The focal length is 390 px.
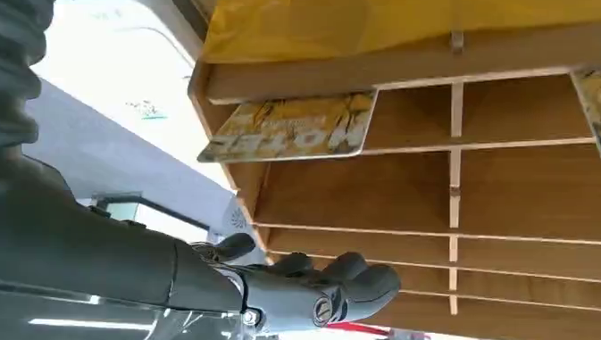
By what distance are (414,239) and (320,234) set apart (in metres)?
0.051

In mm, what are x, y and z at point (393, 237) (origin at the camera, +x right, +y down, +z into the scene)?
(49, 36, 204)

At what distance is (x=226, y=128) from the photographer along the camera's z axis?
0.138m

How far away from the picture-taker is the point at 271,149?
11.7 cm

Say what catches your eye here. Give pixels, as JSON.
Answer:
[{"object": "wooden organizer", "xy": [456, 198]}]

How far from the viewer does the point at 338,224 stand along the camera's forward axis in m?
0.193

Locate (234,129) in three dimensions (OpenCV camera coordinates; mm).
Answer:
(-23, -14, 135)

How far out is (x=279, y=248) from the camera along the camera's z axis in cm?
22.3

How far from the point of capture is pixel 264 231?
0.222 metres

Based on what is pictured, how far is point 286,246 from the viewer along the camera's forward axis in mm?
221

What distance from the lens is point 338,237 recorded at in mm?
213

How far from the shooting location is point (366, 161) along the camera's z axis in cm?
20.8
